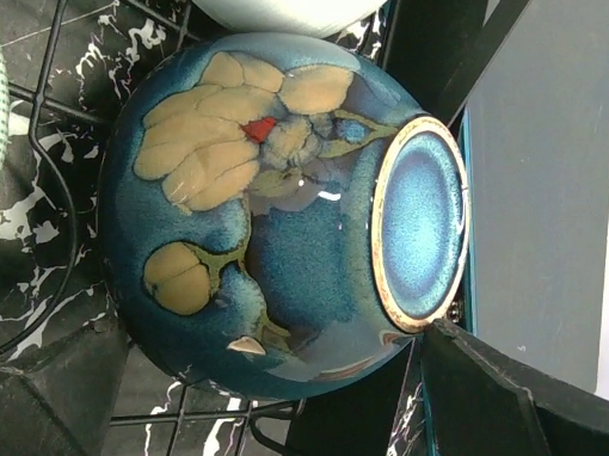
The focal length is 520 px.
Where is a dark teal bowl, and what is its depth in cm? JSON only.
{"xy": [284, 204], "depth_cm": 11.7}
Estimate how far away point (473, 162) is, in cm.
28.3
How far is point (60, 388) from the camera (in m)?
0.107
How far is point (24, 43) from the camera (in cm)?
15.3
